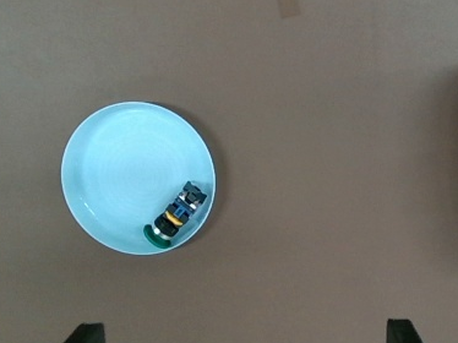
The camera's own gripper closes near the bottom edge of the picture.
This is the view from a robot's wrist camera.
the blue plate at (132, 156) camera range ... 22.5 inches.
the blue plate at (132, 156) horizontal side vs hand ... Left.
vertical aim offset for the blue plate at (132, 156), gripper frame ... Up: 0.7 inches.
